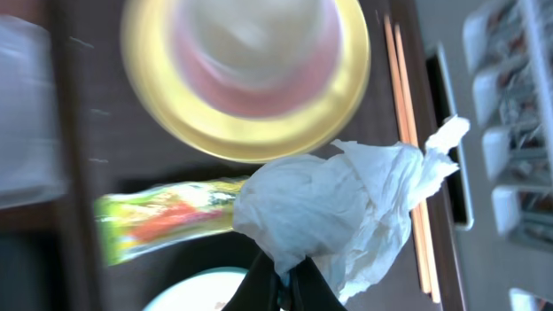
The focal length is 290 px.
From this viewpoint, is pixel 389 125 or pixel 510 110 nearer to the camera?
pixel 510 110

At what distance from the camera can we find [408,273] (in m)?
0.248

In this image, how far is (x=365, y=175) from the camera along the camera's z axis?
0.102 m

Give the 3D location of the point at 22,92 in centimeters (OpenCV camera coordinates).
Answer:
(-19.5, -4.8, 22.1)

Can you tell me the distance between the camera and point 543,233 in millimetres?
176

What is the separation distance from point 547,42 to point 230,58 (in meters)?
0.207

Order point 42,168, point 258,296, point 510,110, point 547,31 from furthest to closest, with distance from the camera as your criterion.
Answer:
1. point 42,168
2. point 510,110
3. point 547,31
4. point 258,296

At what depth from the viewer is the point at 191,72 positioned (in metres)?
0.232

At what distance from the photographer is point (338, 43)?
241 millimetres

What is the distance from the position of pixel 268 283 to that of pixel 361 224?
4.4cm

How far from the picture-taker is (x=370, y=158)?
10.7 centimetres

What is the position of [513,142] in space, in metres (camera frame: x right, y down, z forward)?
(0.158, -0.009, 0.187)

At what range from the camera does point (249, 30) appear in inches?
9.47

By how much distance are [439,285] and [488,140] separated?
13.3 centimetres

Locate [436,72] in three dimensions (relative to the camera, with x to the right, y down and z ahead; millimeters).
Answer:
(134, -70, 237)

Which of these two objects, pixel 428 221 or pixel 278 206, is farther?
pixel 428 221

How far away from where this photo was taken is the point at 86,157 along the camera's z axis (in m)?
0.227

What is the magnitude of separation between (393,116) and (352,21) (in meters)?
0.088

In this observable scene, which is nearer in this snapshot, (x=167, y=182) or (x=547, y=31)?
(x=547, y=31)

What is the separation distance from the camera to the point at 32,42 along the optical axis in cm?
21.9

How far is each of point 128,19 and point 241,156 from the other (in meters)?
0.147

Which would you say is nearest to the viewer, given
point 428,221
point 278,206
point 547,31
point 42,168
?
point 278,206

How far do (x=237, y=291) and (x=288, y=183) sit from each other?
0.113 feet
